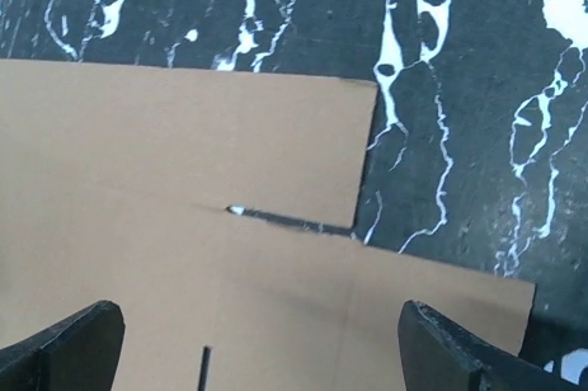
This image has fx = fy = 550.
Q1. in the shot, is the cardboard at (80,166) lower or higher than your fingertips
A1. Higher.

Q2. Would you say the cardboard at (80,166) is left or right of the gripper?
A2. Left.

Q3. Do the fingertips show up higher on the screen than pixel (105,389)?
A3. Yes.

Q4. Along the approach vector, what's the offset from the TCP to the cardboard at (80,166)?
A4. 0.134 meters.

